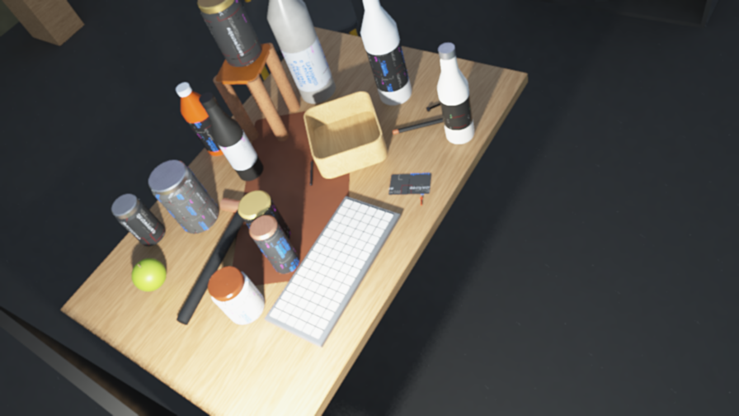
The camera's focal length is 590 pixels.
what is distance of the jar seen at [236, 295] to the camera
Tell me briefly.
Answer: Approximately 1.03 m.
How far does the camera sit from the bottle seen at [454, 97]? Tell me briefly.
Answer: 1.14 m, roughly.
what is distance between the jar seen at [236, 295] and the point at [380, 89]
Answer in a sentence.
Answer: My estimate is 0.58 m.
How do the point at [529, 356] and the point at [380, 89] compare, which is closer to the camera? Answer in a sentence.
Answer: It looks like the point at [380, 89] is nearer.
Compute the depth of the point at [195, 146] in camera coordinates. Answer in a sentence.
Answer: Its depth is about 2.71 m.
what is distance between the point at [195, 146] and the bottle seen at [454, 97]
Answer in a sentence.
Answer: The distance is about 1.85 m.
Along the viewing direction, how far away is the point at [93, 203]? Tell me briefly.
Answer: Approximately 2.65 m.
